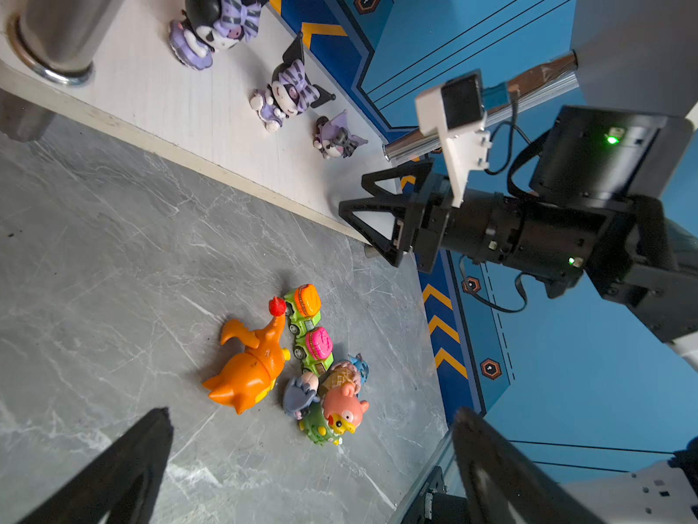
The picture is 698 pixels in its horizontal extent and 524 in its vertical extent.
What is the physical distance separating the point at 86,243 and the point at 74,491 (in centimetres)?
16.3

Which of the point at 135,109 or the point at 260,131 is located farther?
the point at 260,131

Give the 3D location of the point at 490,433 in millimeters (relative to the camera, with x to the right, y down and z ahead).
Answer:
(37, 43, 86)

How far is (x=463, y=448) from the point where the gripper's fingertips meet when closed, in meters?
0.048

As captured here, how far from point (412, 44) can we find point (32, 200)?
2.206ft

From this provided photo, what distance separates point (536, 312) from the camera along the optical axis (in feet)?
2.483

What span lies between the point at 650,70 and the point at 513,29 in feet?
1.519

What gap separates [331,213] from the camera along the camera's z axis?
1.043ft

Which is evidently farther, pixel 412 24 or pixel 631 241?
pixel 412 24

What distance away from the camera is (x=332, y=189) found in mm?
329

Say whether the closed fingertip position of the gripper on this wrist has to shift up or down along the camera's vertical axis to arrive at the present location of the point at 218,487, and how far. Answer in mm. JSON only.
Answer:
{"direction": "down", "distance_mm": 109}

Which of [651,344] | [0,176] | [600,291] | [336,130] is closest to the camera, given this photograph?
[0,176]

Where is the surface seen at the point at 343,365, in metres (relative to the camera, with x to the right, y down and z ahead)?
(-0.010, 0.115, 0.355)

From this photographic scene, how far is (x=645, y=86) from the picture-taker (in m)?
0.290

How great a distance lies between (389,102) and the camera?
2.456 feet

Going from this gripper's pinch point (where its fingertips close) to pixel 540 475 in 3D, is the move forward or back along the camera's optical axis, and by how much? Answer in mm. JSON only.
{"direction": "back", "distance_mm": 21}

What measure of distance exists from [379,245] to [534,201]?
0.440 ft

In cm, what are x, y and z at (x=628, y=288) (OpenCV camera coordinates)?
(20.0, 1.8, 24.2)

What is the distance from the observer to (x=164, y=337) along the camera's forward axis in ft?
0.644

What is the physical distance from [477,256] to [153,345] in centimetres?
27.4

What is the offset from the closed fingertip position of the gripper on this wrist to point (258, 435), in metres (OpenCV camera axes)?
(-0.068, 0.094, 0.159)

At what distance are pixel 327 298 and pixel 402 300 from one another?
289 mm

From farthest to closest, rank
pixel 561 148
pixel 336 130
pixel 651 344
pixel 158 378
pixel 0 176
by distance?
1. pixel 651 344
2. pixel 336 130
3. pixel 561 148
4. pixel 158 378
5. pixel 0 176

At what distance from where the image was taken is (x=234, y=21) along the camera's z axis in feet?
0.513

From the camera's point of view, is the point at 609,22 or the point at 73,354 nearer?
the point at 73,354

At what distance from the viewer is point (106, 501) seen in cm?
6.0

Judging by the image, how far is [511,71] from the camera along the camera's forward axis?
2.437ft
